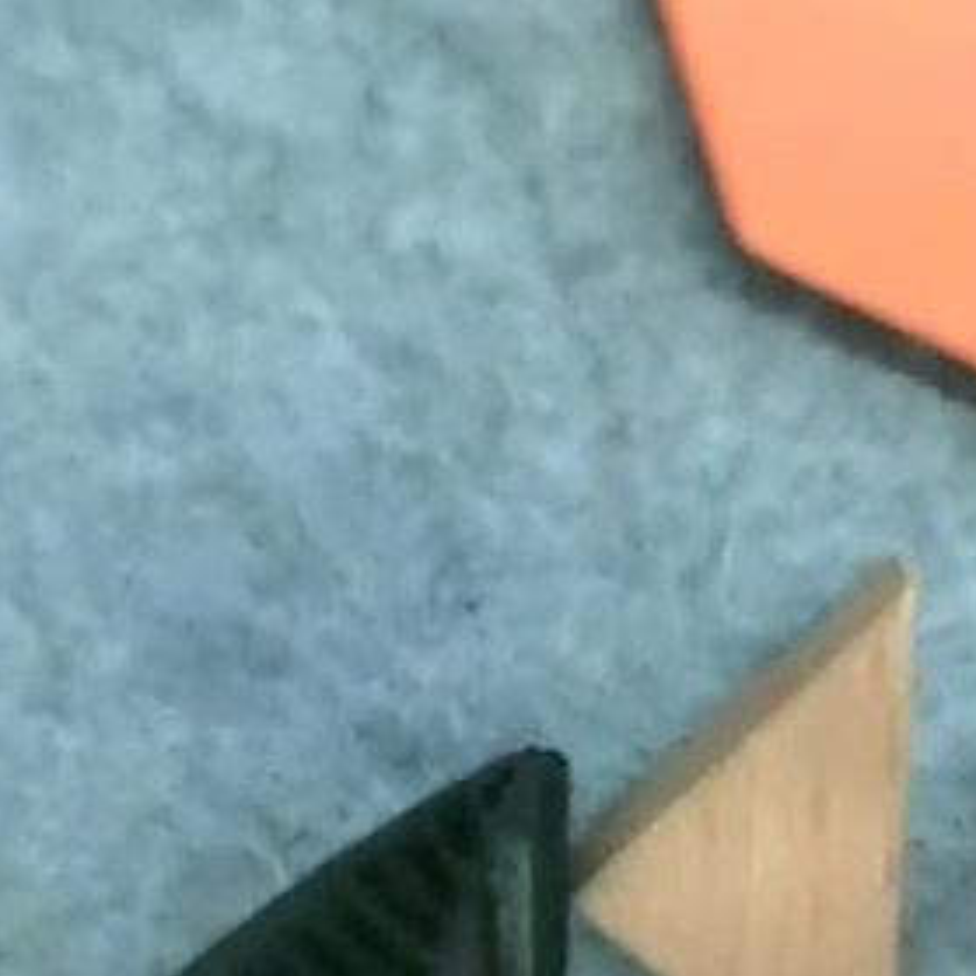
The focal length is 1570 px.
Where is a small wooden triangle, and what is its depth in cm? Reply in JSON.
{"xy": [802, 900], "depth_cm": 11.7}
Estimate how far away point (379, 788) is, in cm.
12.3
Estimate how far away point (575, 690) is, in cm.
12.1
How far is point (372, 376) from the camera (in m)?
0.114
